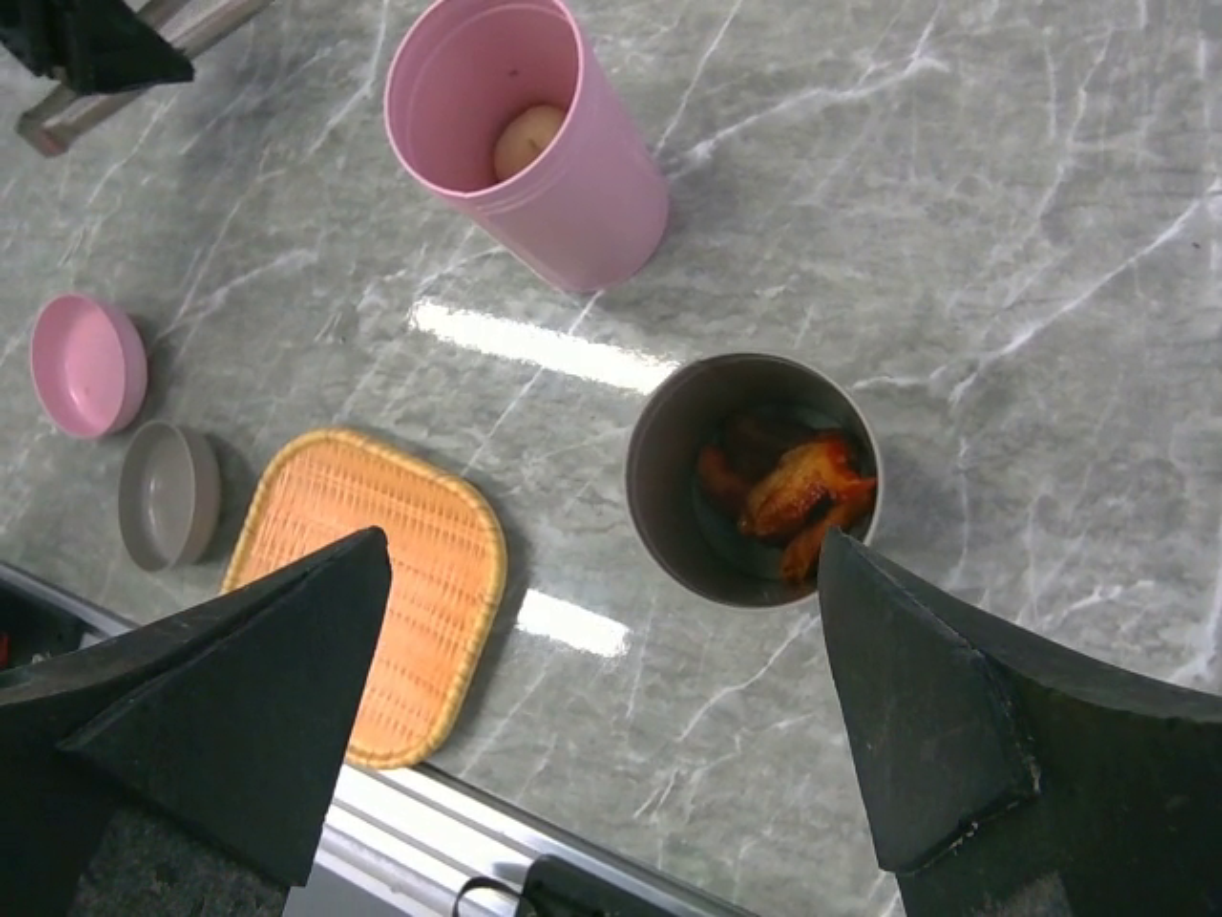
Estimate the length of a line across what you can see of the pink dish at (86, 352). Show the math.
True size ≈ 10.9 cm
Opposite edges: (88, 298), (88, 438)
Size in the image = 438 − 298 = 140 px
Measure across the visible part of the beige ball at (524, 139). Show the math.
True size ≈ 5.3 cm
Opposite edges: (493, 171), (556, 108)
Size in the image = √((556 − 493)² + (171 − 108)²) = 89 px
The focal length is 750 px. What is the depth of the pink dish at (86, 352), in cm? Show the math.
Depth = focal length × true size ÷ size in the image = 750 × 10.9 ÷ 140 = 58.4 cm
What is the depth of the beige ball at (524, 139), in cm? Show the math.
Depth = focal length × true size ÷ size in the image = 750 × 5.3 ÷ 89 = 44.7 cm
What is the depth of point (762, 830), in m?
0.433
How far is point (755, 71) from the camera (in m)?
0.470
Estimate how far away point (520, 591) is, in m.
0.487
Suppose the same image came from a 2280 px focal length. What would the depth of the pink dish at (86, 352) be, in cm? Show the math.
Depth = focal length × true size ÷ size in the image = 2280 × 10.9 ÷ 140 = 177.5 cm
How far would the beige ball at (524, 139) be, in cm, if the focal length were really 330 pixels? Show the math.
Depth = focal length × true size ÷ size in the image = 330 × 5.3 ÷ 89 = 19.7 cm
